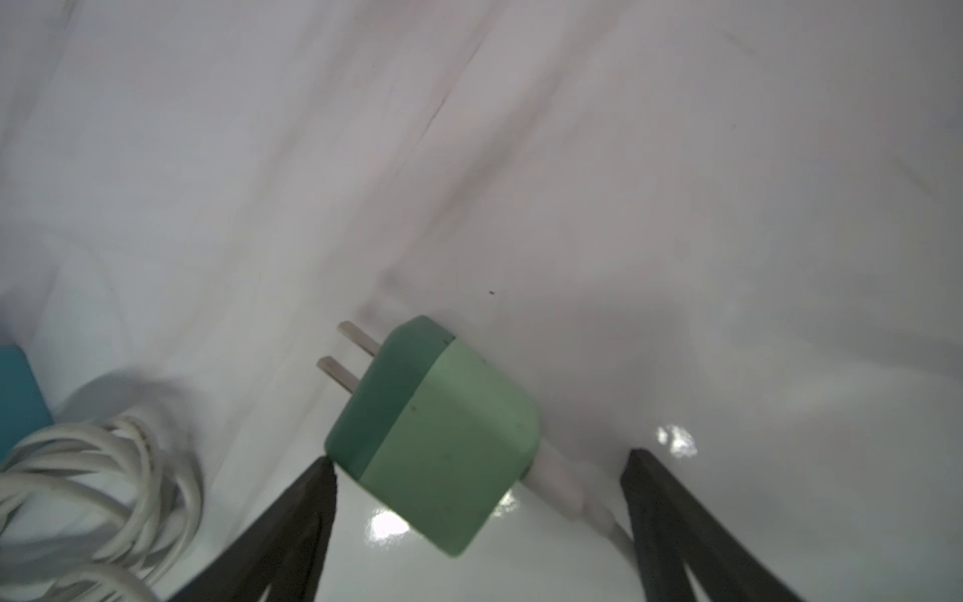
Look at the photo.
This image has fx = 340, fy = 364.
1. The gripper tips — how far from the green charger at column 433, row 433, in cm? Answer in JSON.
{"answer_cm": 2.6}
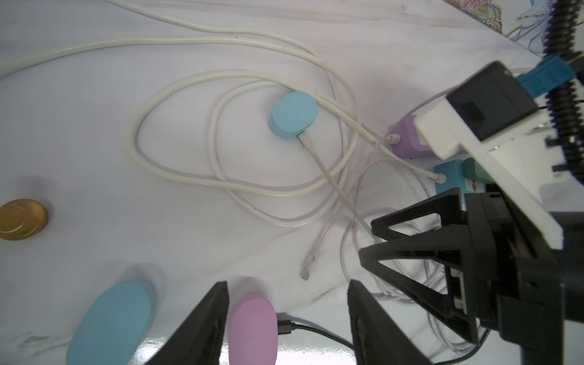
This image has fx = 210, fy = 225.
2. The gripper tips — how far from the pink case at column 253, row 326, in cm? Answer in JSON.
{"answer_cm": 10.4}
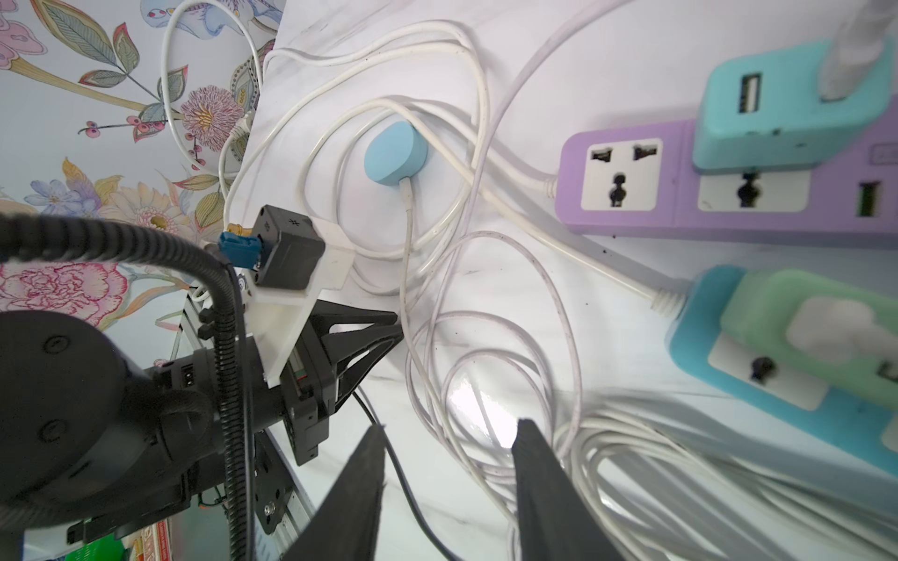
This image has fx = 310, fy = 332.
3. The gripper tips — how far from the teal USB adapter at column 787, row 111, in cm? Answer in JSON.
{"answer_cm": 14.5}
